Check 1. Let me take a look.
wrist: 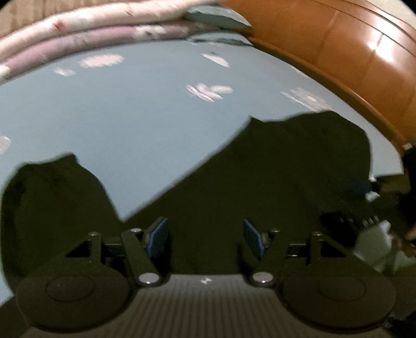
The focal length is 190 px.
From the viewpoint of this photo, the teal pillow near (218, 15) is 751 mm away.
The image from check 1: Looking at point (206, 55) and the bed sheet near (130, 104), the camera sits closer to the bed sheet near (130, 104).
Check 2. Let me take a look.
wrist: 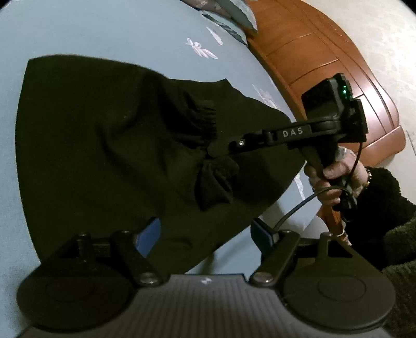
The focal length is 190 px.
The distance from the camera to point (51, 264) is 50 mm.
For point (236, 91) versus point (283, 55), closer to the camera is point (236, 91).
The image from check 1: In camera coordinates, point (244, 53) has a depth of 794 mm.
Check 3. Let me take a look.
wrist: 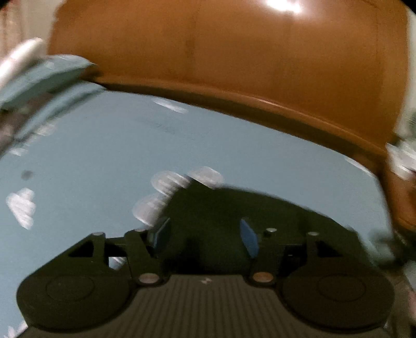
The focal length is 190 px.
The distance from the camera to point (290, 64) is 370 mm.
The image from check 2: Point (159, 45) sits 301 mm from the camera.
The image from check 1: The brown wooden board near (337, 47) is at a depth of 610 mm.
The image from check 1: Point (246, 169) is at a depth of 259 mm.
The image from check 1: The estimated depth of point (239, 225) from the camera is 202 mm.
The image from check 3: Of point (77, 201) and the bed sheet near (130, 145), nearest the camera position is point (77, 201).
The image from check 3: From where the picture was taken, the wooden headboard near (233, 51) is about 401 mm away.
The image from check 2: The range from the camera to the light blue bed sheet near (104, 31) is 210 mm.
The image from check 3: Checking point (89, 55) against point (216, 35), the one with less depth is point (216, 35).
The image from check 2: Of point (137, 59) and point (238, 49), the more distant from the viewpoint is point (238, 49).
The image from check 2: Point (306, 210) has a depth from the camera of 459 mm.
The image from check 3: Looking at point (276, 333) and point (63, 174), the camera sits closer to point (276, 333).
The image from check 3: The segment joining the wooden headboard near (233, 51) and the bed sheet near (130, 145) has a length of 336 mm.
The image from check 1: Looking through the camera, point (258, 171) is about 261 mm away.
